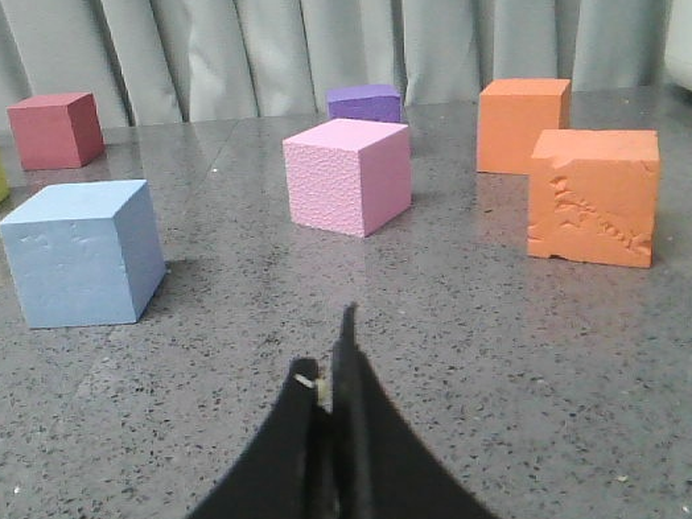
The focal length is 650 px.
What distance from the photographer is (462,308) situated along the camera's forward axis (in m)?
0.33

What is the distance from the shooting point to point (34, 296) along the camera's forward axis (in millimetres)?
333

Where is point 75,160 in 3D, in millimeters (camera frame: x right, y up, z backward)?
(-257, 94, -607)

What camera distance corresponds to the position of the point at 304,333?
319 mm

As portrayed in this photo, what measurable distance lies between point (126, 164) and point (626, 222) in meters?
0.45

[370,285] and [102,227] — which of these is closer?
[102,227]

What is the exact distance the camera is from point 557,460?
0.23 meters

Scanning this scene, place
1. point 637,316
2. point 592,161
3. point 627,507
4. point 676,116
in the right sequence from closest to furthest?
point 627,507
point 637,316
point 592,161
point 676,116

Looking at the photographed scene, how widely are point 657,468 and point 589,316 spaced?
9.8 cm

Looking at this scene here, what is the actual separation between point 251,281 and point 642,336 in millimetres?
201

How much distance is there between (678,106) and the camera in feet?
2.14

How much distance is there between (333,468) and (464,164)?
46.4 cm

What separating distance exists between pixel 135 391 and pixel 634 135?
0.30 metres

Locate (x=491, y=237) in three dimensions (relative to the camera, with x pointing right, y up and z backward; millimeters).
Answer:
(90, 14, -405)

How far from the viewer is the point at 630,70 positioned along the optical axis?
2.419ft

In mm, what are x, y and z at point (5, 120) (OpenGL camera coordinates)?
(-405, 165, -756)

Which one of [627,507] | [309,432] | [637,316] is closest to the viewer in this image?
[309,432]

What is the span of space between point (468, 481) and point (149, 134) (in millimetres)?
590

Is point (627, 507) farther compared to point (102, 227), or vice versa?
point (102, 227)

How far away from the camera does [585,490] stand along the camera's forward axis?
0.728ft

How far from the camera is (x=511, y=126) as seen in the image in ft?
1.61

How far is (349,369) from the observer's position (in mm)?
106

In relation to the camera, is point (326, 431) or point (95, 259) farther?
point (95, 259)
